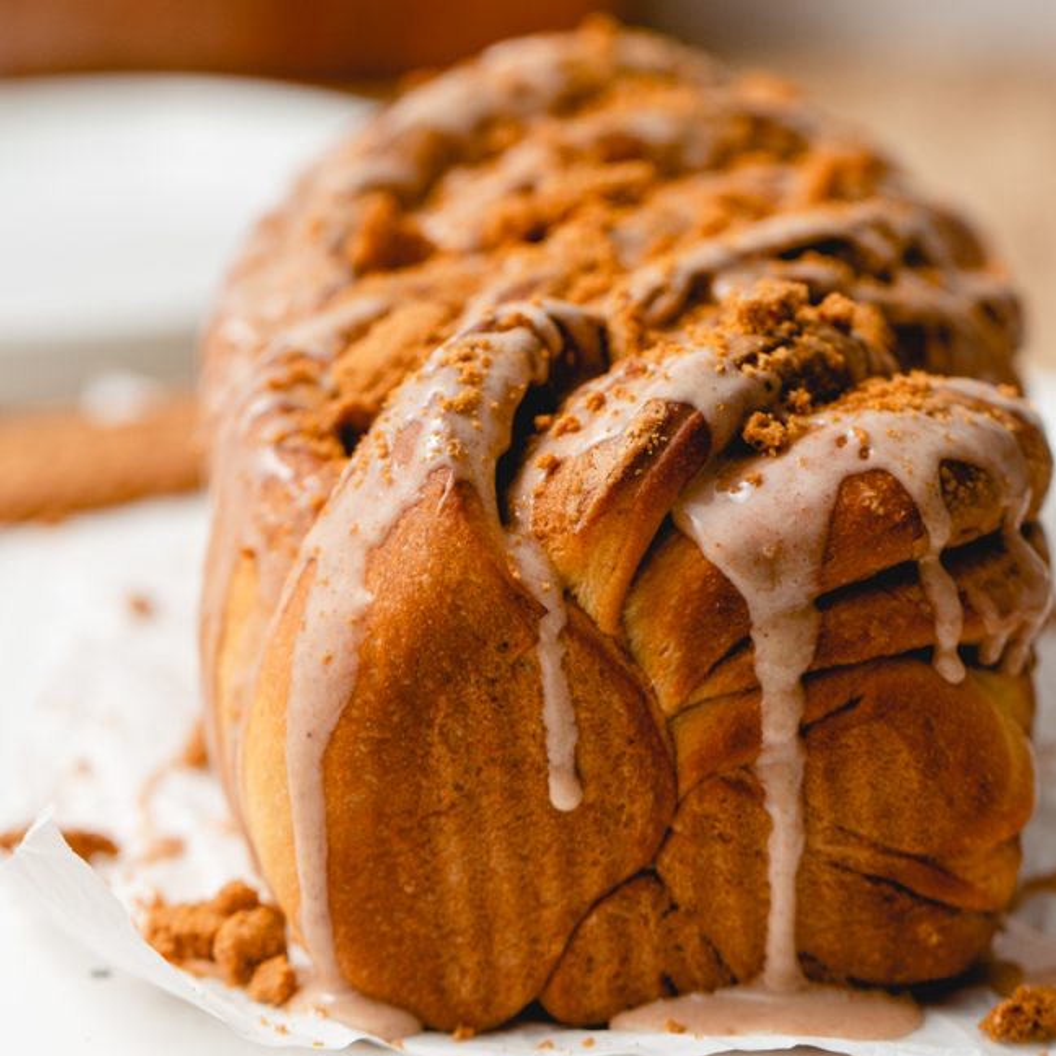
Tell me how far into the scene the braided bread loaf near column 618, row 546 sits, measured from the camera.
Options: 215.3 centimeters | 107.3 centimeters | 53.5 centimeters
53.5 centimeters
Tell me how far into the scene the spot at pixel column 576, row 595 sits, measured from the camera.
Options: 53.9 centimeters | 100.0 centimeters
53.9 centimeters
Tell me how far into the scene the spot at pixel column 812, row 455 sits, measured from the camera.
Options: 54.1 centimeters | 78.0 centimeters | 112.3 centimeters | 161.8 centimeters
54.1 centimeters
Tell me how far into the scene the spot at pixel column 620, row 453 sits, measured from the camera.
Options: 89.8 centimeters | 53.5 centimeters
53.5 centimeters
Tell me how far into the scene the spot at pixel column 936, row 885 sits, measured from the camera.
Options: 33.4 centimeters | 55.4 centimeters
55.4 centimeters
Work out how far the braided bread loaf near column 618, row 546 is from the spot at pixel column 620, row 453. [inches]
0.5 inches
